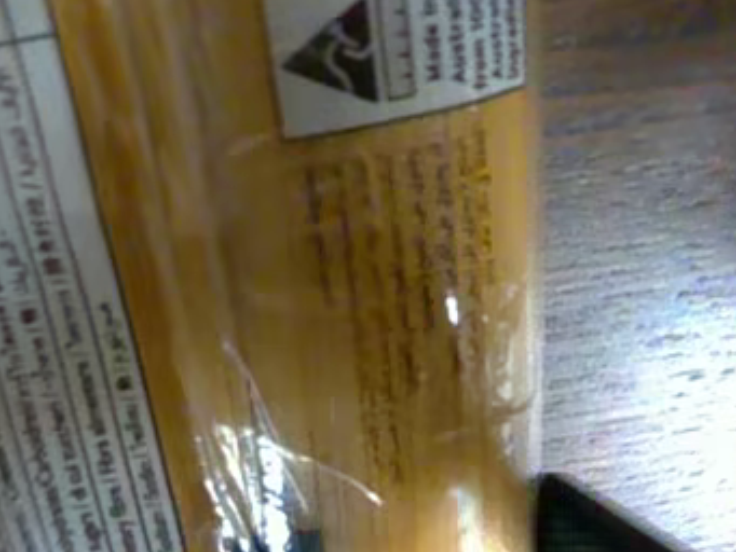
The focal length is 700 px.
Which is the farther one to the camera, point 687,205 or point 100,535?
point 687,205

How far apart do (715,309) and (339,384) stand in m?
0.071

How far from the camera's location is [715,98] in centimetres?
9.8

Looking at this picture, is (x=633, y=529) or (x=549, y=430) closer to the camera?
(x=633, y=529)

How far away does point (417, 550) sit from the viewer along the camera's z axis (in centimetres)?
7.1

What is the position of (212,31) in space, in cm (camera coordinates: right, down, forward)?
(-1.1, -1.7, 4.9)

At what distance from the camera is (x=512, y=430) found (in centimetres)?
7.3

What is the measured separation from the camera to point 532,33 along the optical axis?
9.0cm

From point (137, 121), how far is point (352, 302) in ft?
0.075

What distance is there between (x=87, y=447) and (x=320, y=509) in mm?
22

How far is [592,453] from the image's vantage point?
11.6cm

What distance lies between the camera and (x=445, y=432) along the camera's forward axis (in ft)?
0.220

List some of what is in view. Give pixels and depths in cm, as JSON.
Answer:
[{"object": "orange packet", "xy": [210, 203], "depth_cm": 5.3}]

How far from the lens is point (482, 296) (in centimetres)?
6.4

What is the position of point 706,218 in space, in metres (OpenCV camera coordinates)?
(0.045, -0.008, 0.104)

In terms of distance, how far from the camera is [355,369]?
0.061 meters

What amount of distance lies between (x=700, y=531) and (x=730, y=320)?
3.9cm

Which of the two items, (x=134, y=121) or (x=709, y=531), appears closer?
(x=134, y=121)
